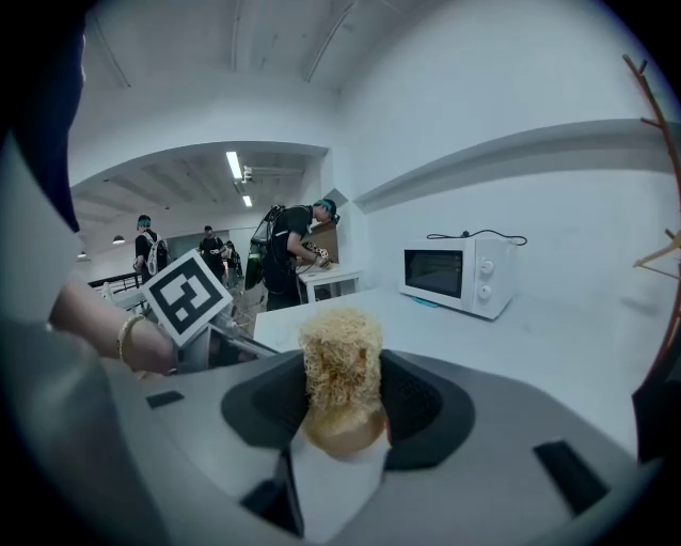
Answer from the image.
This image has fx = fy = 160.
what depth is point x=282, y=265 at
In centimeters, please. 140.0 cm
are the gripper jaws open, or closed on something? closed on something
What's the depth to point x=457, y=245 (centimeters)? 44.7 cm
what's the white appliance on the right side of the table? a microwave
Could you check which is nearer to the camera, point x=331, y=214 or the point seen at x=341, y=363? The point seen at x=341, y=363
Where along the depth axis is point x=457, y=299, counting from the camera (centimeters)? 46.9 cm
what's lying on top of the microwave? a black cord
